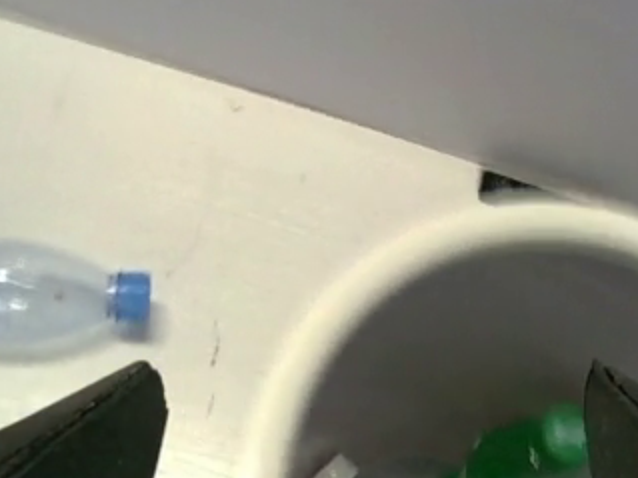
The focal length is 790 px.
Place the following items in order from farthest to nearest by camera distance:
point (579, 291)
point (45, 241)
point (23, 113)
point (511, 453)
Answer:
point (23, 113), point (45, 241), point (511, 453), point (579, 291)

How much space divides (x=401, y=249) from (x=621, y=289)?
10.2 centimetres

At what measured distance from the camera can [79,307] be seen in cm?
52.8

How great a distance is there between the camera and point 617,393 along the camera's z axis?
122 millimetres

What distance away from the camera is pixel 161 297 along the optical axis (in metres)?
0.56

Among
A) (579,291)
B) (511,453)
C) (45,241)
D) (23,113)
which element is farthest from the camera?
(23,113)

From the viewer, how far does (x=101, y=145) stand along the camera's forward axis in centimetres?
61.2

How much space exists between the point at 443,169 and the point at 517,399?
0.29 m

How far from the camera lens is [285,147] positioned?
2.097 feet

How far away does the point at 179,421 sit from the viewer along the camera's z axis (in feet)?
1.71

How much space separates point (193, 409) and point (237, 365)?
1.66 inches

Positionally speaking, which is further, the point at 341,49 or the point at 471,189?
the point at 471,189

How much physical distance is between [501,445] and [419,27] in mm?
304

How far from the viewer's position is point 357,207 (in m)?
0.62

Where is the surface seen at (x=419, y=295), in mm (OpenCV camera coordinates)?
(38, 21, 295)

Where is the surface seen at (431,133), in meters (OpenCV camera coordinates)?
(0.094, -0.087, 0.649)

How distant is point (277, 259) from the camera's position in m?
0.59

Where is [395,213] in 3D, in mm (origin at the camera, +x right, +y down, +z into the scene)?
(62, -20, 626)

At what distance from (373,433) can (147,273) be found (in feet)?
0.73

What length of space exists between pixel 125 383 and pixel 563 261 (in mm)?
220

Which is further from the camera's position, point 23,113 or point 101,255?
point 23,113

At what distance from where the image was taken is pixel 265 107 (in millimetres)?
656

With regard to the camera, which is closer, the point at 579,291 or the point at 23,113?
the point at 579,291
